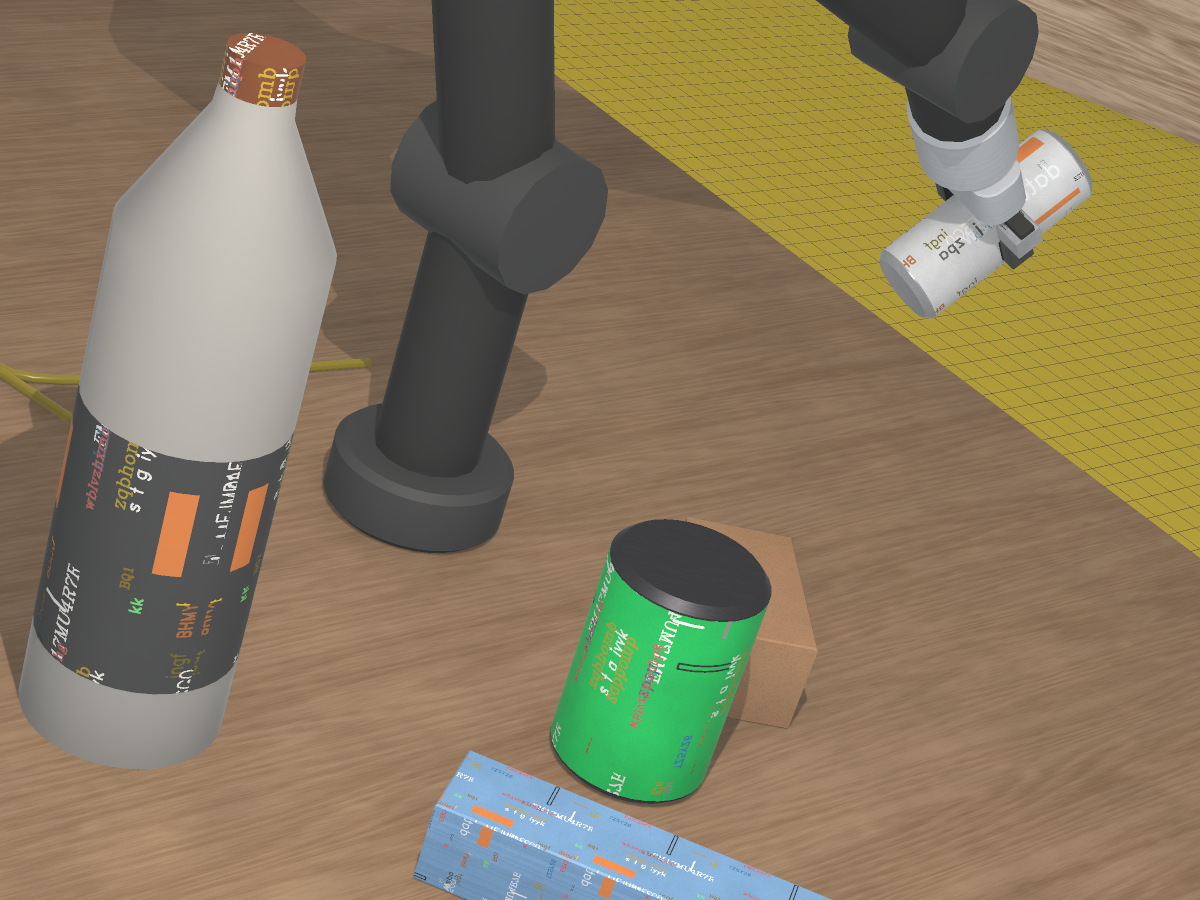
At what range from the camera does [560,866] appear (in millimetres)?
1037

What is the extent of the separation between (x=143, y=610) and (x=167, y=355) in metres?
0.117

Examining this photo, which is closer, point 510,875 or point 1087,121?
point 510,875

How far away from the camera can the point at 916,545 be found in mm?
1416

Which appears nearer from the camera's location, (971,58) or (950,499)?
(971,58)

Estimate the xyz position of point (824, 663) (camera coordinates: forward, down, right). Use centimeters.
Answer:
(128.7, 10.8, 11.3)

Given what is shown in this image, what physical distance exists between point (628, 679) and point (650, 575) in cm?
4.8

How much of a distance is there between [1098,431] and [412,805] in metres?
2.120

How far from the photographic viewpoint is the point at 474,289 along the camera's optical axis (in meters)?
1.218

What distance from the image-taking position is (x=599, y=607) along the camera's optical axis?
3.675 feet

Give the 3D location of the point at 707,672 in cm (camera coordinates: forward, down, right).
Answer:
(110.9, 9.7, 4.7)

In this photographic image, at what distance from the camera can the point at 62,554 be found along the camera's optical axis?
3.404 feet

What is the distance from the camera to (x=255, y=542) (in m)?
1.042

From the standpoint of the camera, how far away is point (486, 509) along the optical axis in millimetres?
1274

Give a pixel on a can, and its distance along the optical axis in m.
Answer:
[972,243], 1.573 m

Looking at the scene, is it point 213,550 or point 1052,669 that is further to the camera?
point 1052,669

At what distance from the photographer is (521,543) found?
4.286 ft

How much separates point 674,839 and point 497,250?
11.45 inches
